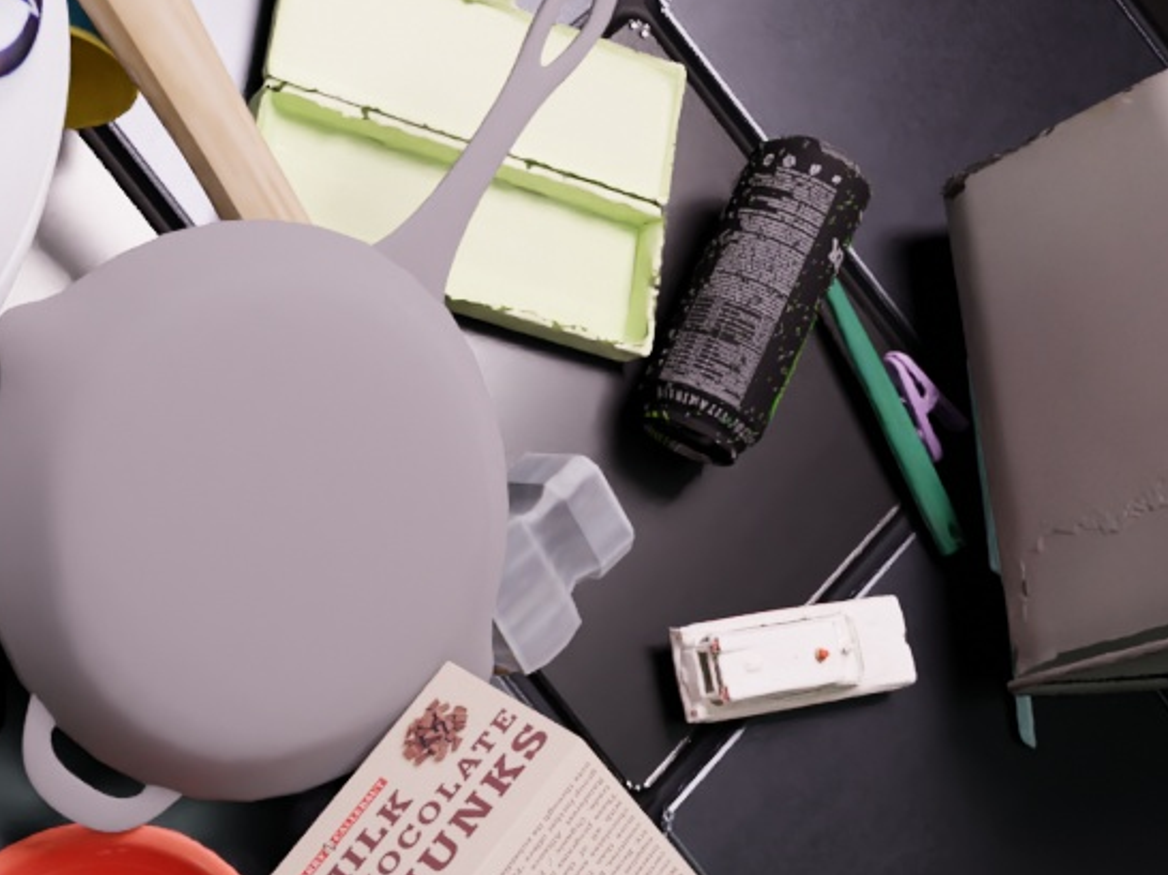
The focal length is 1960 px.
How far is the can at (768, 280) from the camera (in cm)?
80.7
